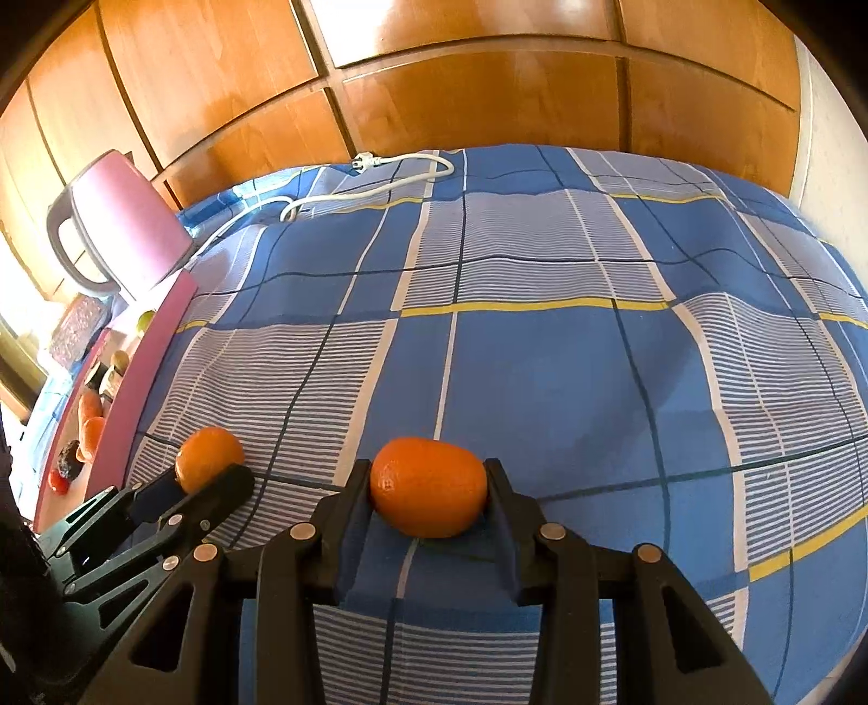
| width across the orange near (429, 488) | 0.036 m |
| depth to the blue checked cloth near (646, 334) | 0.146 m |
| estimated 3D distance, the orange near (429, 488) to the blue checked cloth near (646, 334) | 0.137 m |
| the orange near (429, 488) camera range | 0.092 m |
